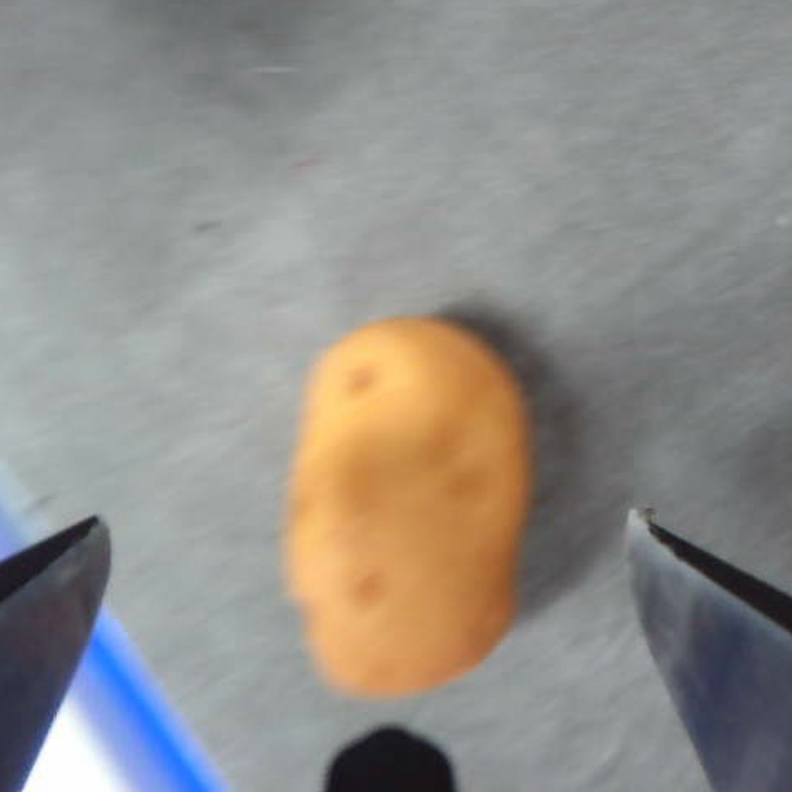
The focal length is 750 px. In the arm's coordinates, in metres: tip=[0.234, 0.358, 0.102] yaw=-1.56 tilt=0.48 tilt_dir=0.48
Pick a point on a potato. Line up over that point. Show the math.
Potato: pixel (410, 485)
Going straight down, the gripper lands at: (415, 514)
Gap right in the picture ≈ -0.001 m
Gap up in the picture ≈ 0.007 m
Picture right, in the arm's axes = (cos(yaw), sin(yaw)) = (cos(-1.56), sin(-1.56)) = (0.011, -1.000)
Picture up, in the arm's axes = (-sin(yaw), cos(yaw)) = (1.000, 0.011)
Move = gap right × picture right + gap up × picture up = -0.001 × (0.011, -1.000) + 0.007 × (1.000, 0.011) = (0.007, 0.001) m
Target = tip + move = (0.234, 0.358) + (0.007, 0.001) = (0.241, 0.359) m
Distance to move = √(0.007² + 0.001²) = 0.007 m
Lined up to begin with (within 0.02 m)? 0.007 < 0.02, so yes
